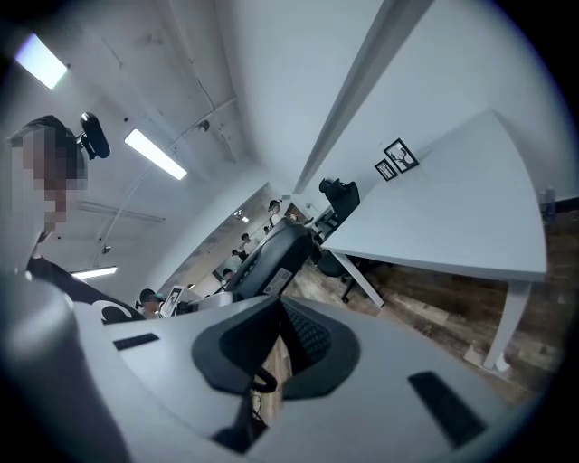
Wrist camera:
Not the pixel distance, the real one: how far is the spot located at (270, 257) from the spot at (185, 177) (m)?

3.38 m

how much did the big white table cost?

can't tell from a photo

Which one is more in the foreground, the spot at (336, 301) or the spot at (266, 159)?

The spot at (336, 301)

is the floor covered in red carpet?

no, the floor has a brown wood look.

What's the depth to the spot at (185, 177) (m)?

2.45 m

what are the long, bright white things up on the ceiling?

they're ceiling lights.

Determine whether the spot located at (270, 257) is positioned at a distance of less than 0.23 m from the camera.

Yes

